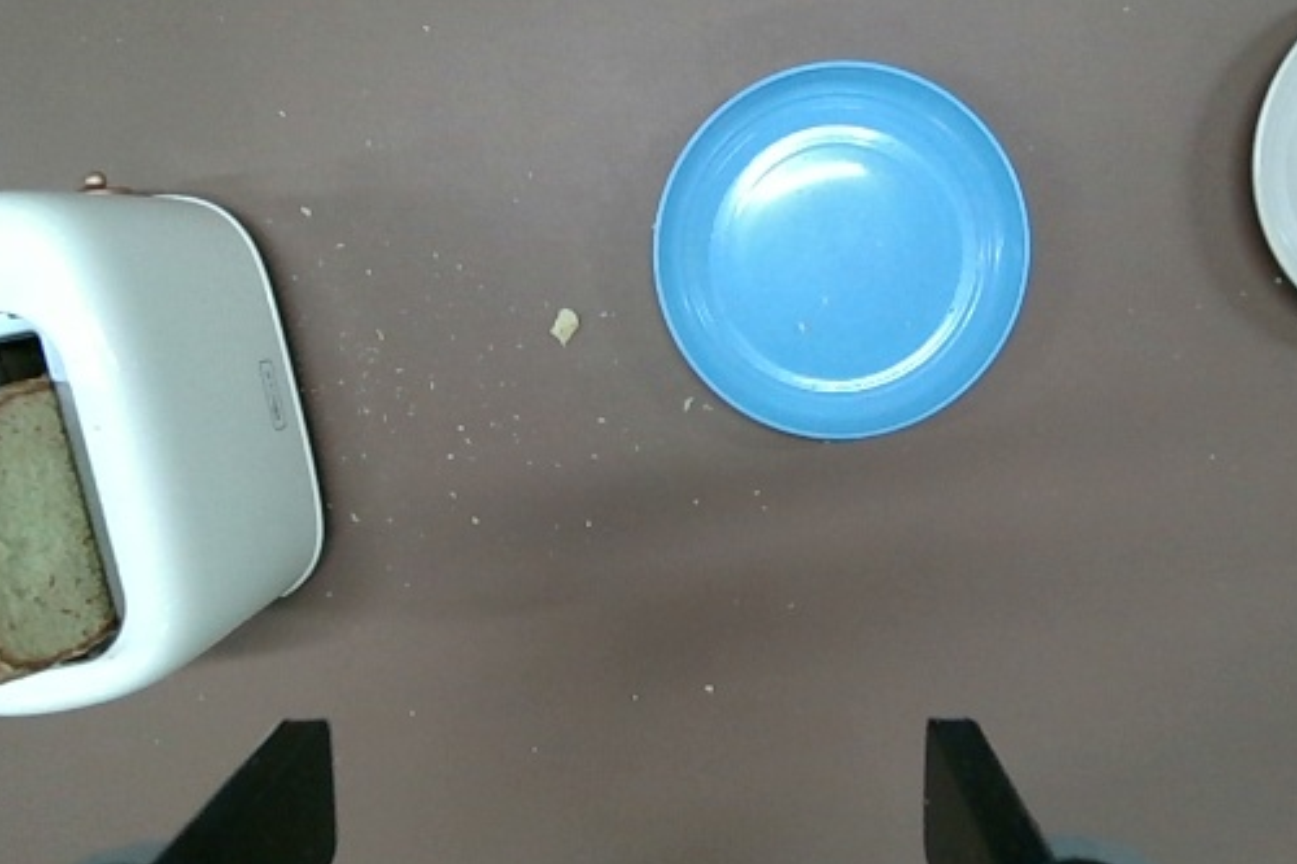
Query: From the middle of the image, which direction, left or right, should a sideways sweep go so that it meets the white toaster on its way to the border?
Result: Left.
Query: If the blue plate seen at 844,247 is the target, which direction of camera turn would correct the aim, left or right?
Result: Right.
